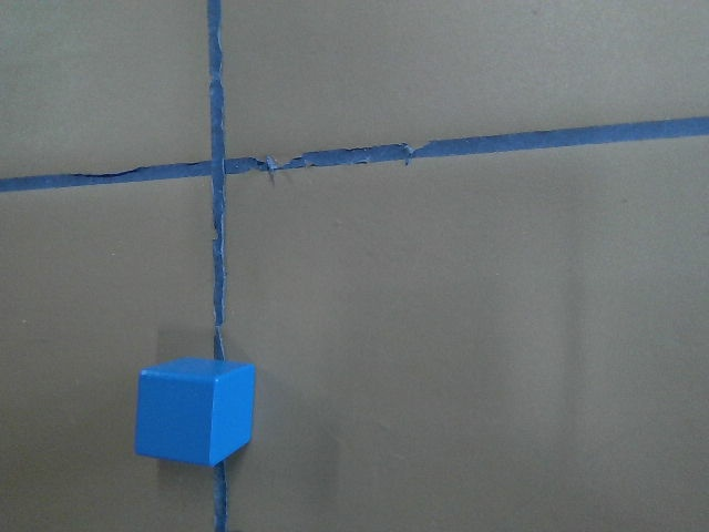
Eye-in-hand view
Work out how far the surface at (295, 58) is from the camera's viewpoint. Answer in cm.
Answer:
About 33.0 cm
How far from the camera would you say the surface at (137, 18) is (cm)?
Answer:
About 35.8 cm
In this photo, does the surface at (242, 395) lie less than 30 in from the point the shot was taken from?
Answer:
Yes
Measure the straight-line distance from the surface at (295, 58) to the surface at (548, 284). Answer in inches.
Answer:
About 8.3 in
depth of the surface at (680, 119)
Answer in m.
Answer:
About 0.278 m
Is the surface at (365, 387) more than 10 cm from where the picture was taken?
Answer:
Yes
